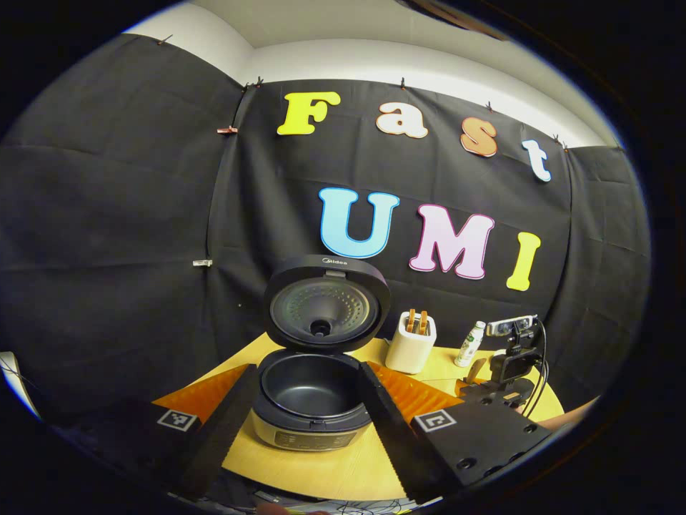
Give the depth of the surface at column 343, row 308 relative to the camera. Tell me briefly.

Approximately 434mm.

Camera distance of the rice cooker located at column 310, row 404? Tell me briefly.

Around 410mm.

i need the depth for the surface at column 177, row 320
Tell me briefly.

768mm, roughly.

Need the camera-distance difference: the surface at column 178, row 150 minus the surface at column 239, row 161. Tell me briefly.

I'd say -296mm.

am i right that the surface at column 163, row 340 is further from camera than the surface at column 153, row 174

yes

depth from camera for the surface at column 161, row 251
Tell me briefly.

It's about 678mm away.

